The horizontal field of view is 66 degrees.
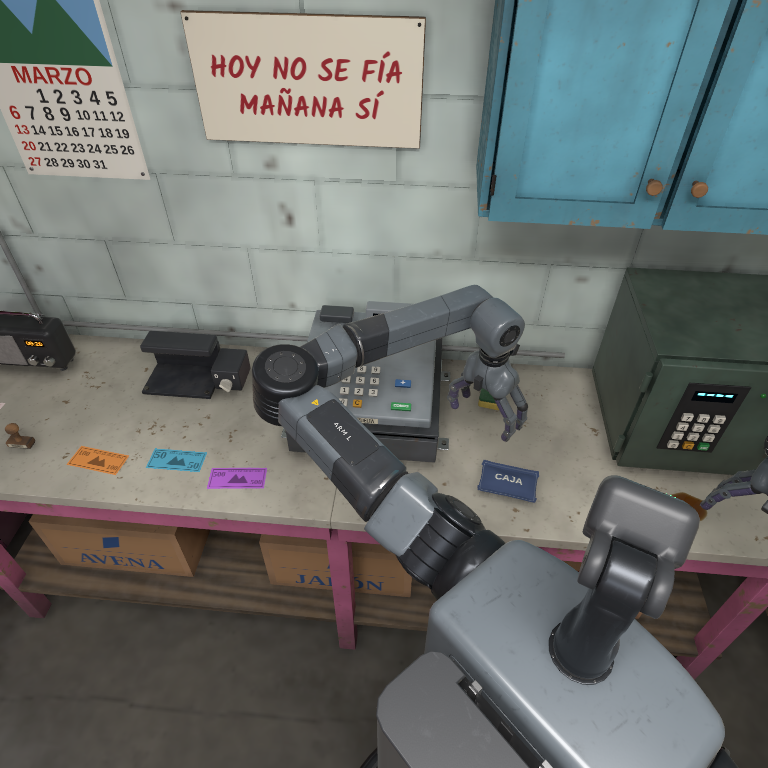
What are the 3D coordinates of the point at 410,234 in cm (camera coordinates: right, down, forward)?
(6.8, -38.4, 151.1)

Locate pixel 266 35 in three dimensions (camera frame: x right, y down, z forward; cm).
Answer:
(-24.2, -71.7, 120.9)

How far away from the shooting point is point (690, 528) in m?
0.53

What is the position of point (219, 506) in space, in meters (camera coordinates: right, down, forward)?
(-0.393, 0.293, 1.404)

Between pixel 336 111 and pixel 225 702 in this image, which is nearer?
pixel 336 111

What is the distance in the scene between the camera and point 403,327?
1.05 meters

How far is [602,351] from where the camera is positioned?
1.66m

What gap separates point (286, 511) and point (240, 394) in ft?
1.41

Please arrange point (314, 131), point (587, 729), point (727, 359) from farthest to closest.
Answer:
point (314, 131) > point (727, 359) > point (587, 729)

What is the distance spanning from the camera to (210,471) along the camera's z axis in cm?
147.9

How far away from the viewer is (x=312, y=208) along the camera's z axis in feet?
4.88

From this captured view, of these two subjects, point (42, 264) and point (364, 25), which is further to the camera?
point (42, 264)

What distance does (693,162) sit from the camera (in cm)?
106.0

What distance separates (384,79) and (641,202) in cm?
58.8

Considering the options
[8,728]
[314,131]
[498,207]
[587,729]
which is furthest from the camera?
[8,728]

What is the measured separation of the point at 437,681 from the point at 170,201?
133.8 centimetres

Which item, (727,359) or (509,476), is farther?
(509,476)

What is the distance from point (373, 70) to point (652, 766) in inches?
49.51

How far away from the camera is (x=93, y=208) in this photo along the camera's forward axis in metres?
1.55

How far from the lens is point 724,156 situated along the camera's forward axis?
1.05 meters

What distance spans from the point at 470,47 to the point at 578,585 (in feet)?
3.47

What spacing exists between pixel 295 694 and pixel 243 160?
1613mm

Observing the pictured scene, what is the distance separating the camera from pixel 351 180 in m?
1.43
